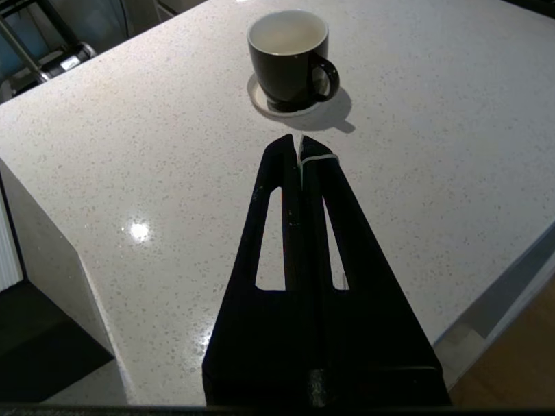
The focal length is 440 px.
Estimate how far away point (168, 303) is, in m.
0.416
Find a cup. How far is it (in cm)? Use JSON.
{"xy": [287, 34], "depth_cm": 53.2}
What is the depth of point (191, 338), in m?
0.393
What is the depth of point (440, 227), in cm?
43.4
